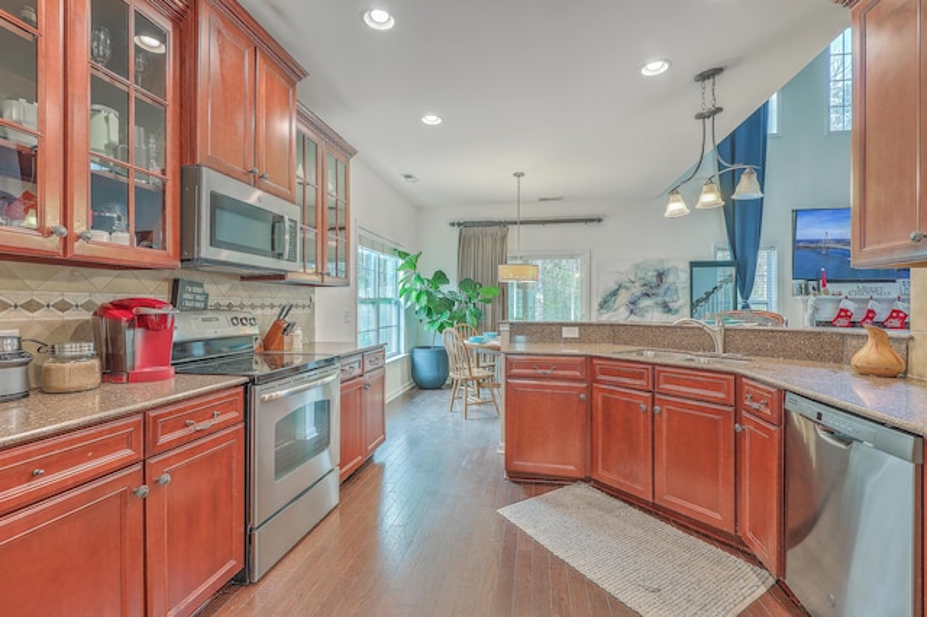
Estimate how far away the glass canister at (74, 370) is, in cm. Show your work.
Edges: (41, 367), (100, 367)
Physical size ≈ 20.8 cm
Size in the image = 100 - 41 = 59 px
Focal length ≈ 420 px
Distance = focal length × physical size / size in the image = 420 × 20.8 / 59 = 148.1 cm
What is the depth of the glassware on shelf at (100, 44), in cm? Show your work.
Edges: (103, 26), (103, 66)
Physical size ≈ 15.0 cm
Size in the image = 66 - 26 = 40 px
Distance = focal length × physical size / size in the image = 420 × 15.0 / 40 = 157.5 cm
